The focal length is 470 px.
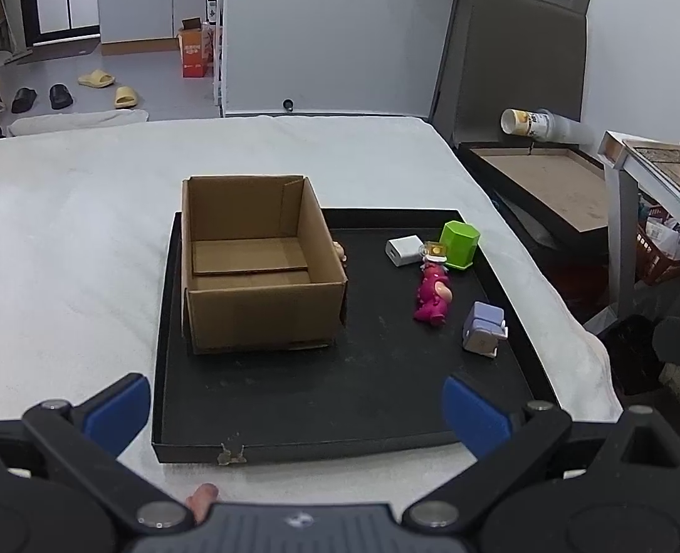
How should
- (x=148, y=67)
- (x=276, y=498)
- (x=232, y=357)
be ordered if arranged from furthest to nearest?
(x=148, y=67) > (x=232, y=357) > (x=276, y=498)

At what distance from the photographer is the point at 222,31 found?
5.470 feet

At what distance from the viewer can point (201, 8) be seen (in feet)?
7.953

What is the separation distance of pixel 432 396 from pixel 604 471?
42.8cm

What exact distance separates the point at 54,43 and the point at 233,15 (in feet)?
6.706

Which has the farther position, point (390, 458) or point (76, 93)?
point (76, 93)

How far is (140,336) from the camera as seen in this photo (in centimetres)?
47.9

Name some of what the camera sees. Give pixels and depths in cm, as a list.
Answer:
- green hexagonal container (460,244): 60.7 cm
- pale blue cube (484,328): 50.8 cm
- white block (403,250): 61.8 cm
- black tray (349,413): 45.1 cm

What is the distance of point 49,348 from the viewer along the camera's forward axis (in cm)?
44.5

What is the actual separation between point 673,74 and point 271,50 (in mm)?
1447

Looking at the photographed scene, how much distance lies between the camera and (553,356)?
53.3 centimetres

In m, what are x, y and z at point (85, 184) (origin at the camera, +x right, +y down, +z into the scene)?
(-0.418, -0.153, 0.685)

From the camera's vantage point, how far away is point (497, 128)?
107.9cm

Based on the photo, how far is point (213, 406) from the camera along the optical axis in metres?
0.430

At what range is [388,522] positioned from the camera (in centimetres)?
5.9

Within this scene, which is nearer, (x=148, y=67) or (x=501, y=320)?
(x=501, y=320)

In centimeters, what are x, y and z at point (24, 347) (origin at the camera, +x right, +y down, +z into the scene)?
(-35.4, 8.2, 43.9)

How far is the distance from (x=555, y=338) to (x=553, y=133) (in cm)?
70.3
